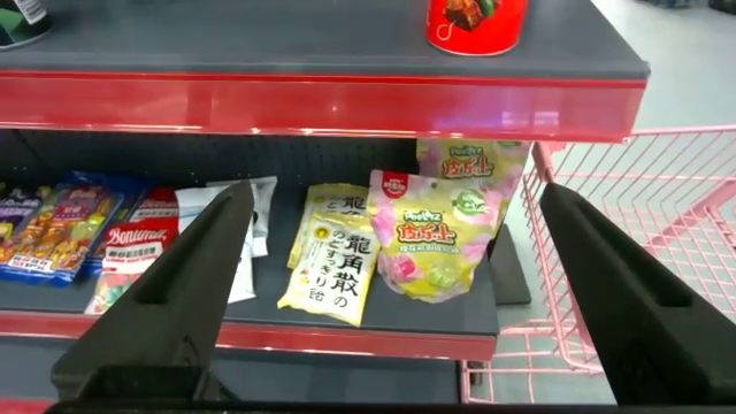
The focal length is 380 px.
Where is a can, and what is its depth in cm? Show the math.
Position in the image: (474, 27)
Endpoints: (427, 28), (521, 28)
Size in the image = 521 - 427 = 94 px
Real size: about 6.1 cm
Distance from the camera = focal length * real size / size in the image = 380 * 6.1 / 94 = 24.7 cm
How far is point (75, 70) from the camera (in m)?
0.261
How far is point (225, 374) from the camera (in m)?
0.891
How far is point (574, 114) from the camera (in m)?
0.248
